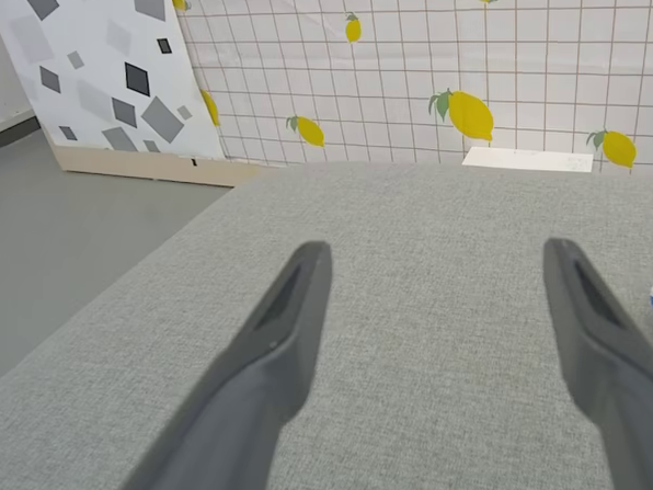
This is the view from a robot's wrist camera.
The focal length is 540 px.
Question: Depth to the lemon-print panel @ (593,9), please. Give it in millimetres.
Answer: 739

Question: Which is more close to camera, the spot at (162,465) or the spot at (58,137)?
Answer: spot at (162,465)

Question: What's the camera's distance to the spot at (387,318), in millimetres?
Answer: 300

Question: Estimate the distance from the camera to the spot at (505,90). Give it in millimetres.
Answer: 874

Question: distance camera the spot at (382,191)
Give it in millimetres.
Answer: 434

